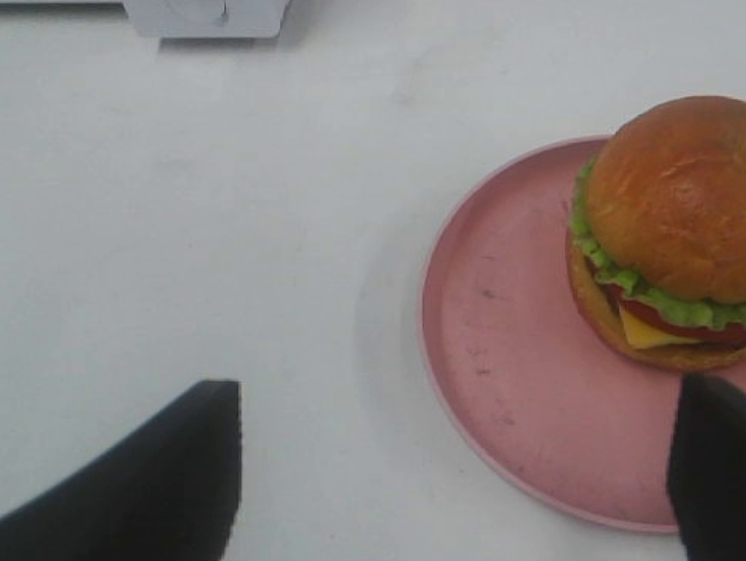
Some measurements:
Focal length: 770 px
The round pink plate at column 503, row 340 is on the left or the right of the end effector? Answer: right
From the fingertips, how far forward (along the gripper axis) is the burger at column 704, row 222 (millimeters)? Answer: about 191 mm
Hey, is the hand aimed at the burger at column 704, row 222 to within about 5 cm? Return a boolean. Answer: false
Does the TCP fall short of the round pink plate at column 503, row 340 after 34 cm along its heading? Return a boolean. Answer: false
